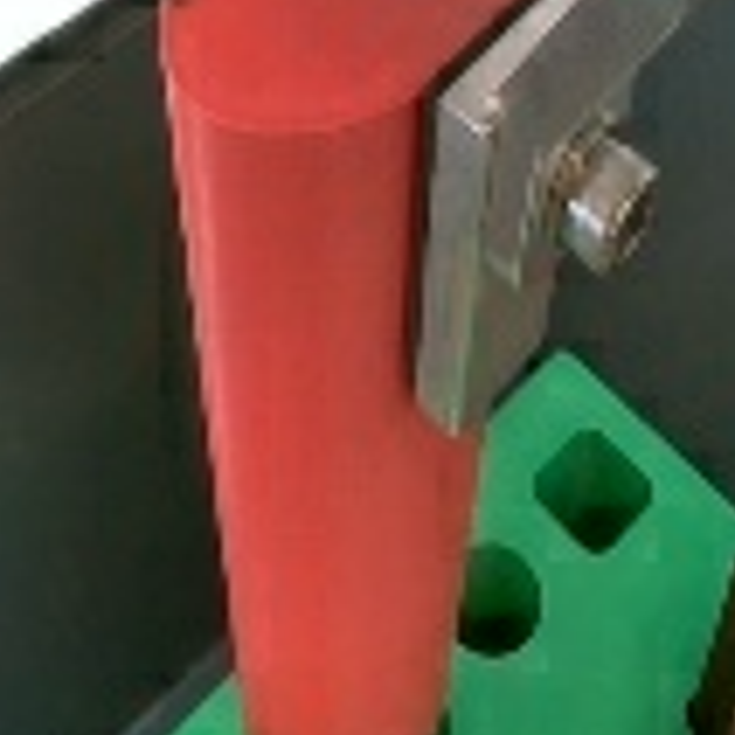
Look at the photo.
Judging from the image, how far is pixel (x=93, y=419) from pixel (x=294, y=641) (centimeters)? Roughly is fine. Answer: around 13 cm
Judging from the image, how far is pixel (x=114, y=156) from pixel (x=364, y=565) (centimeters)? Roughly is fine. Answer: around 14 cm
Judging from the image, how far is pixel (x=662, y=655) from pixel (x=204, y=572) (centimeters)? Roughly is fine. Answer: around 14 cm
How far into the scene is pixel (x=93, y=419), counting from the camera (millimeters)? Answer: around 291 mm
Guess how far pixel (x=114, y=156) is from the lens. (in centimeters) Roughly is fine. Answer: around 28 cm
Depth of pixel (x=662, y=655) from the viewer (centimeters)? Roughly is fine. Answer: around 28 cm
